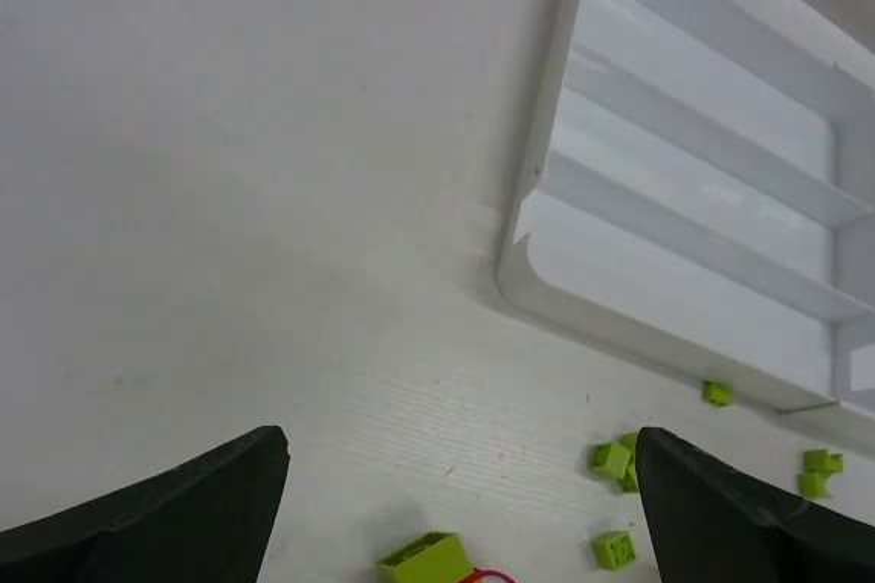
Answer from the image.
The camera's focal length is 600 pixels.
Would pushing the small green brick at column 613, row 548 away from the lime green brick at column 432, row 563 send it rightward in this image?
Yes
Pushing the lime green brick at column 432, row 563 away from the small green brick at column 613, row 548: left or right, camera view?
Left
